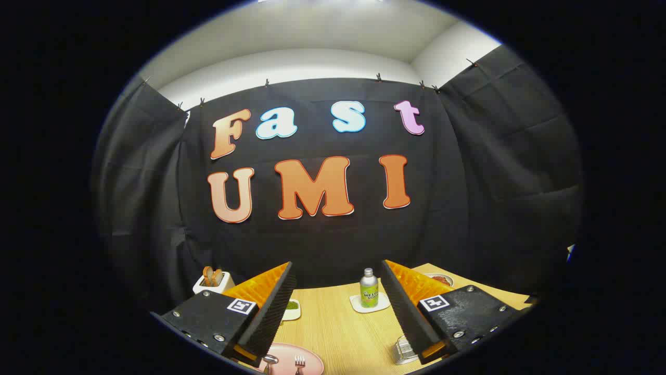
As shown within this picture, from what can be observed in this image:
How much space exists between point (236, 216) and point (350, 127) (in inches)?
29.23

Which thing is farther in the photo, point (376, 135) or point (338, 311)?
point (376, 135)

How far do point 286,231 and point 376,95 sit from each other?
3.168 ft

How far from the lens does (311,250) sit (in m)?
0.747

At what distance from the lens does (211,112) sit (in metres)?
0.704

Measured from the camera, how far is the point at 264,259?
726mm

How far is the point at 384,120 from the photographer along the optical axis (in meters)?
0.793

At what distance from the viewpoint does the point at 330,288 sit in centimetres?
62.0

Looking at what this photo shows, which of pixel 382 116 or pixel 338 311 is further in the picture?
pixel 382 116

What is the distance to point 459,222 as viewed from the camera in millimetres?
818

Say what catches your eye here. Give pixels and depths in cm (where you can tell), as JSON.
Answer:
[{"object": "small green dish", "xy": [291, 307], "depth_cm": 45.7}, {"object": "bowl", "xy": [441, 280]}, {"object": "white box", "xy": [212, 282], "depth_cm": 37.0}, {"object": "wooden table", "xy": [337, 328]}, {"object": "wire cutlery holder", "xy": [404, 351]}, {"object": "white coaster", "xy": [381, 305], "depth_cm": 44.5}]

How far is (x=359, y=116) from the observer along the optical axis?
2.556 ft

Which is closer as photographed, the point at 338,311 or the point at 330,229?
the point at 338,311

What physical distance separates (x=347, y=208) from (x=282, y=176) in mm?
337

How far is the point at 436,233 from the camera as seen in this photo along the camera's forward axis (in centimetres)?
80.6

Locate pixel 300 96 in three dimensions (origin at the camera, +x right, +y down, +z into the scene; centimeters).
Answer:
(-19.6, -60.3, 75.9)

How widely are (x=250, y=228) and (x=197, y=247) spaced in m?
0.411

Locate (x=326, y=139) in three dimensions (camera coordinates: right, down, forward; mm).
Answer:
(-49, -298, 763)
